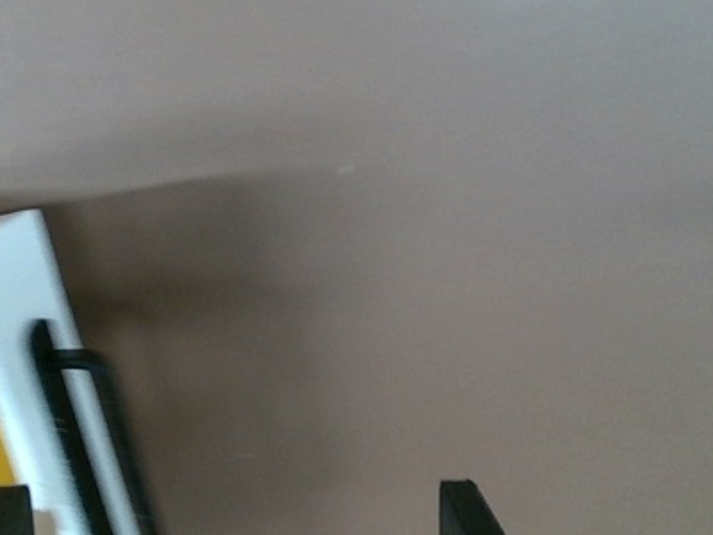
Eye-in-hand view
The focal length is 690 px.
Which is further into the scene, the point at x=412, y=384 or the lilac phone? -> Not found.
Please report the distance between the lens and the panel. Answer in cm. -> 34.1
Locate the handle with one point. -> x=104, y=480
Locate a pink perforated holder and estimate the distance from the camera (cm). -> Can't see any pink perforated holder.
